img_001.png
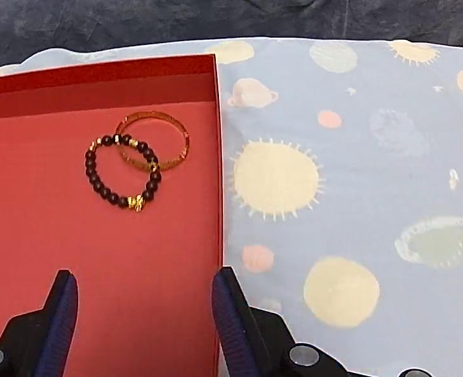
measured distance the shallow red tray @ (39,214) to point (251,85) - 20.2 cm
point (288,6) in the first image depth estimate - 74.4 cm
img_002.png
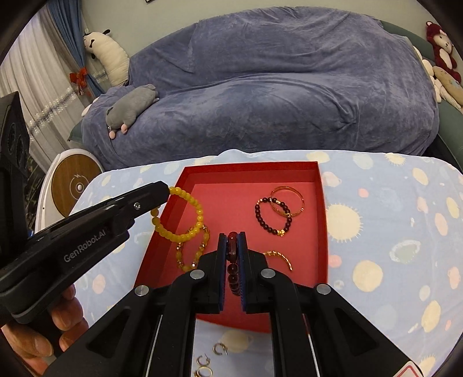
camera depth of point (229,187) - 33.5 cm
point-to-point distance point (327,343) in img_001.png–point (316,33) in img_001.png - 72.5 cm
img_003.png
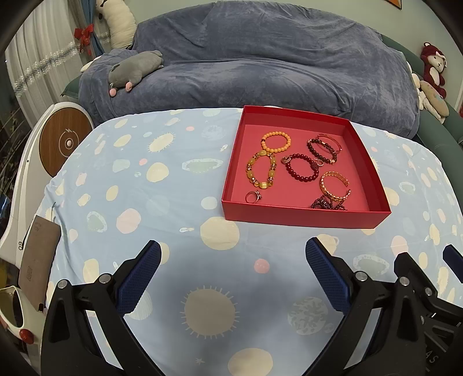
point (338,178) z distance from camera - 27.7 cm
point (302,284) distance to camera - 18.3 cm
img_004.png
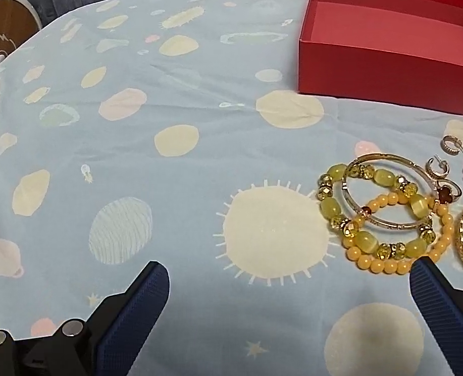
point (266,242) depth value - 17.0 cm
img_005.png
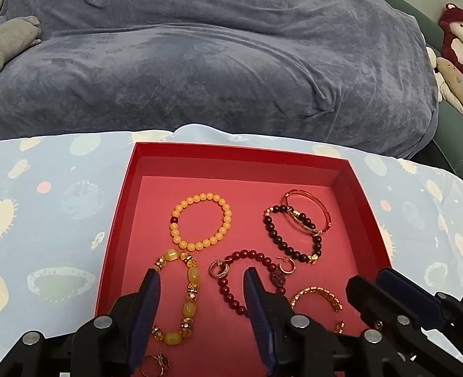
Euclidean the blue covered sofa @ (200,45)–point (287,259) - 71.1 cm
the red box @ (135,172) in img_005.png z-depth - 23.7 cm
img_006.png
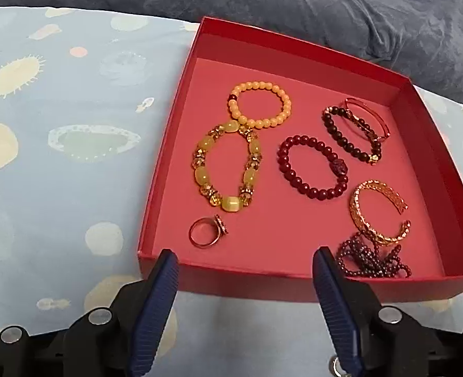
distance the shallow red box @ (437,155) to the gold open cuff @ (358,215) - 11.1 cm
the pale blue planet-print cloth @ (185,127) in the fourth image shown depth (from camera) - 23.6 cm
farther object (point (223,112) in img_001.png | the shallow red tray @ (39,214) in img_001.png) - Point (223,112) in img_001.png
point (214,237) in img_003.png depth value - 23.0 cm
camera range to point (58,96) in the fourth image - 29.9 cm
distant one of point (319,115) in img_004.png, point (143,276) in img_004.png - Point (319,115) in img_004.png
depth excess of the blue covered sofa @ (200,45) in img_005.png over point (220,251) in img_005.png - 46.9 cm
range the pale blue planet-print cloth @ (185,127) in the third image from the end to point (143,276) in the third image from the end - 15.1 cm
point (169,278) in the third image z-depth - 19.7 cm
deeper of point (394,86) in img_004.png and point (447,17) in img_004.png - Point (447,17) in img_004.png
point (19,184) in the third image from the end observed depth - 22.6 cm
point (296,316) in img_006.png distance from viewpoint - 18.4 cm
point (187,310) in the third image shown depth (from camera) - 17.2 cm
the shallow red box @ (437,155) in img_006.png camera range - 25.5 cm
